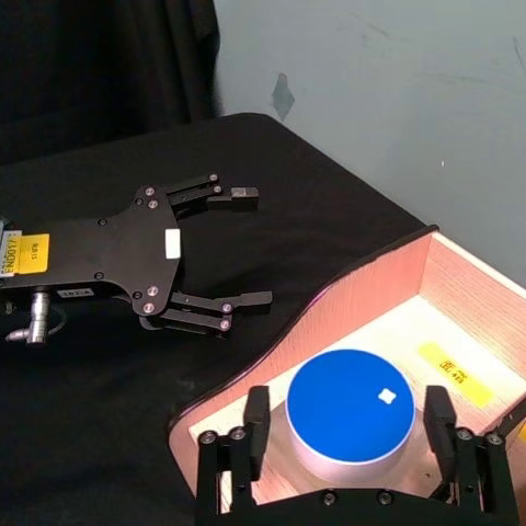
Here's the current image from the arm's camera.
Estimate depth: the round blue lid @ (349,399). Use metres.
0.156 m.
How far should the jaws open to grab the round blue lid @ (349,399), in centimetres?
4.5 cm.
